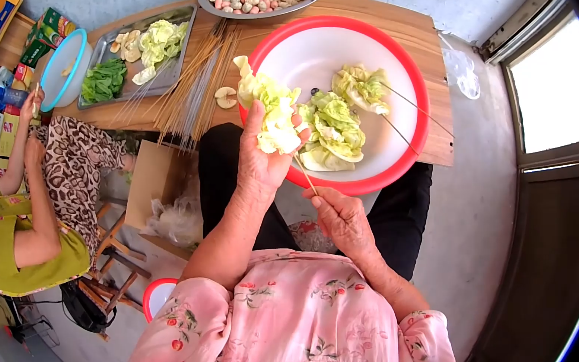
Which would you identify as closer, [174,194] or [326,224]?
[326,224]

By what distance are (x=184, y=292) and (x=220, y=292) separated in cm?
4.7

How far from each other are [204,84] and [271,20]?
0.257 metres

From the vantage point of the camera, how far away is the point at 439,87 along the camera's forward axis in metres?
0.481

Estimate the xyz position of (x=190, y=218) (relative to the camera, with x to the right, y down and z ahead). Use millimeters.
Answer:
(-269, 104, 582)

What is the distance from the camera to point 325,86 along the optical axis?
511 millimetres

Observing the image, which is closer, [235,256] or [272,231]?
[235,256]

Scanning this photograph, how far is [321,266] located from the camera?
1.130ft

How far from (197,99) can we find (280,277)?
46.6 centimetres

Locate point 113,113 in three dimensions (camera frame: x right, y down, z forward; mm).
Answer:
(-571, -219, 561)

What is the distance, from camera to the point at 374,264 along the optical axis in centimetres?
28.7

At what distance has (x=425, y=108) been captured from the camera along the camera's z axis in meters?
0.375

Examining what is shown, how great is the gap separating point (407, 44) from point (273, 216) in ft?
1.921

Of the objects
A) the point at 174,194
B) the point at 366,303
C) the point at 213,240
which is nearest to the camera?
the point at 366,303

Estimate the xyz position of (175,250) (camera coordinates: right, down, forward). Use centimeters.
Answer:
(-34.7, 21.9, 62.1)

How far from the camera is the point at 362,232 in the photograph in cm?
28.4

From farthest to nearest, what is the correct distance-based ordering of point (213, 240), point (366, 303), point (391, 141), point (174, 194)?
point (174, 194), point (391, 141), point (213, 240), point (366, 303)

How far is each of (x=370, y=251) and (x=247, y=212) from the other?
0.177 m

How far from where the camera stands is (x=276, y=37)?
40.2 centimetres

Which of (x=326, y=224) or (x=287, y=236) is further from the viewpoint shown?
(x=287, y=236)

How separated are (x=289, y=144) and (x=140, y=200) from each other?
0.622 meters

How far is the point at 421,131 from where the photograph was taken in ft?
1.229

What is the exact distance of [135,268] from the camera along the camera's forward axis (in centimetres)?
81.5
